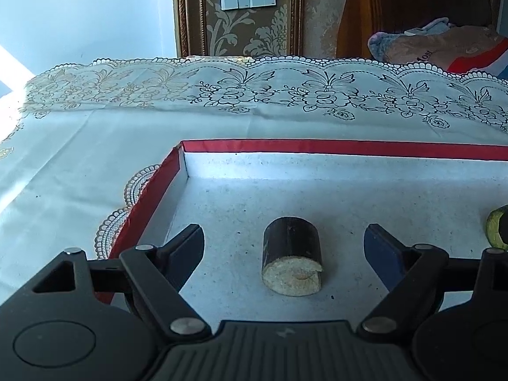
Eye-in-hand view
<question>How much jaw opening does the dark cut cylinder near (291, 257) require?</question>
<answer>3.1 centimeters</answer>
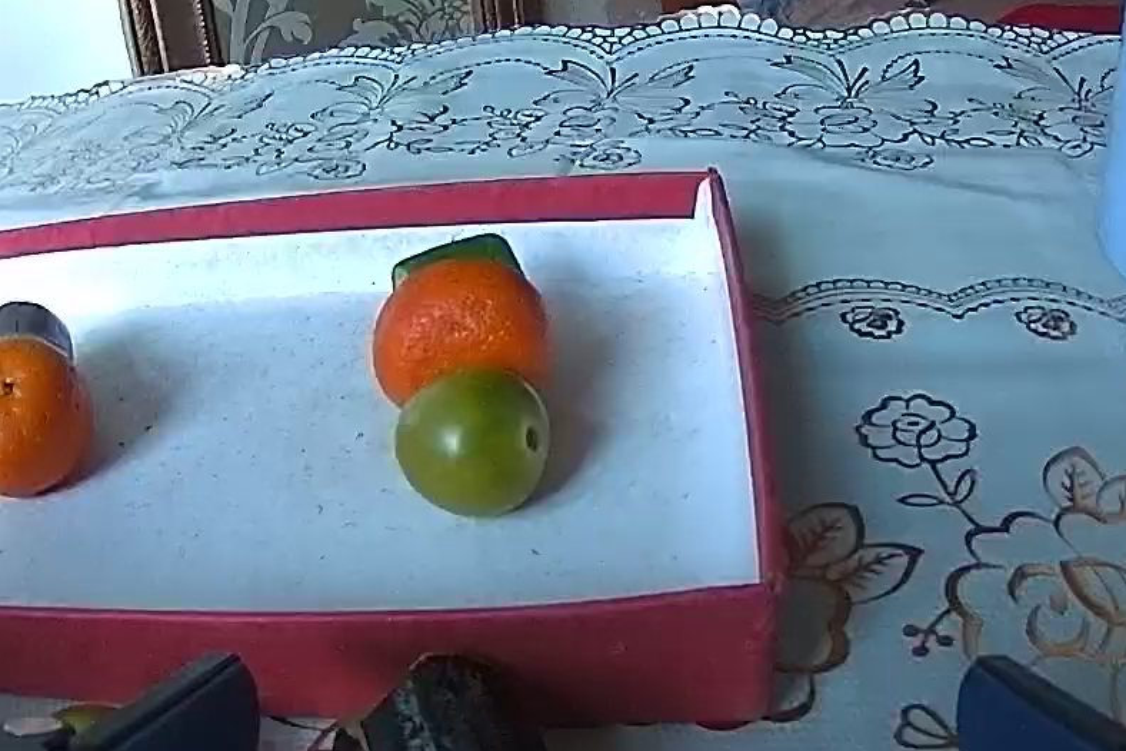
<question>How much jaw opening does the green round fruit near (476, 429) require?</question>
<answer>3.4 centimeters</answer>
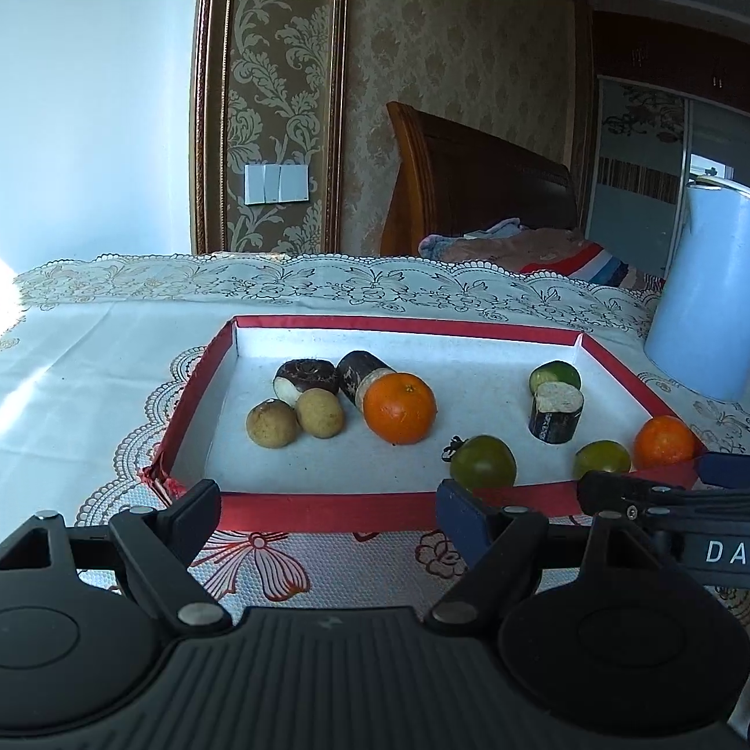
<question>How much jaw opening does the orange near (399, 406) require?</question>
<answer>4.3 centimeters</answer>
